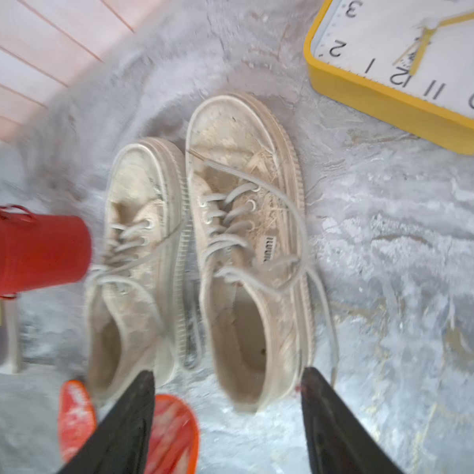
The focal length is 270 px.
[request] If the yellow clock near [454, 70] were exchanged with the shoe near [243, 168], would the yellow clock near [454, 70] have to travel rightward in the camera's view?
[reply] no
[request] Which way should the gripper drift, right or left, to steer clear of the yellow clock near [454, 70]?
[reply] left
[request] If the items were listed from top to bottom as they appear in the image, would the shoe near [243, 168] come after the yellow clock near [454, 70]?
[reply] yes
